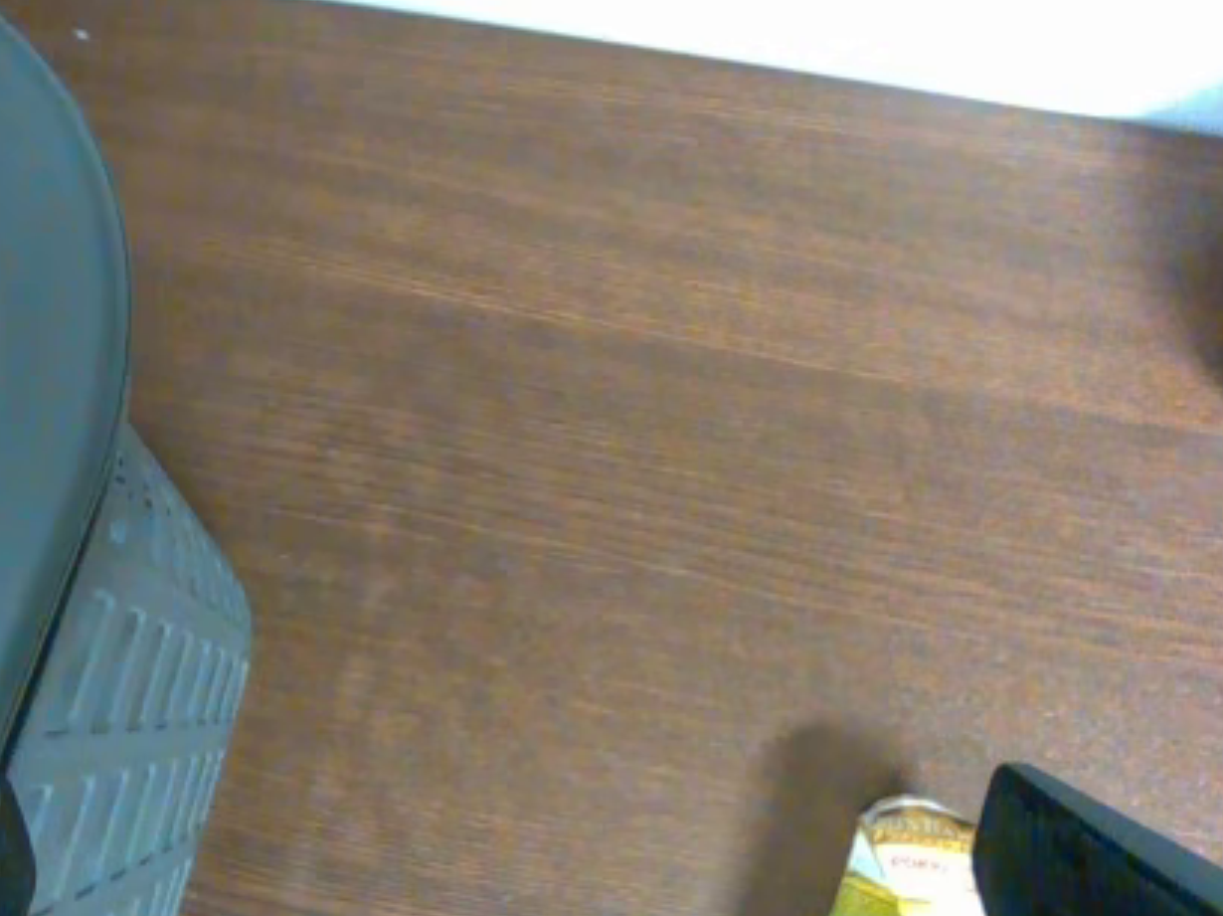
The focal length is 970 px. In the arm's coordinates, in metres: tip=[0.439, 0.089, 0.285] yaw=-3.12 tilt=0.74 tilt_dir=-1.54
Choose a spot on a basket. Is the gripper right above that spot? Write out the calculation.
Basket: at (64, 302)
Spot straight below the gripper: (516, 782)
Offset right in the picture ≈ -0.062 m
Offset up in the picture ≈ 0.067 m
Picture right, in the arm's axes = (cos(yaw), sin(yaw)) = (cos(-3.12), sin(-3.12)) = (-1.000, -0.022)
Picture up, in the arm's axes = (-sin(yaw), cos(yaw)) = (0.022, -1.000)
Move = offset right · picture right + offset up · picture up = -0.062 · (-1.000, -0.022) + 0.067 · (0.022, -1.000) = (0.063, -0.066) m
New position = tip + move = (0.439, 0.089) + (0.063, -0.066) = (0.502, 0.023) m
Length of the move = √(0.063² + (-0.066)²) = 0.091 m
Lined up (within 0.02 m)? 0.091 ≥ 0.02, so no
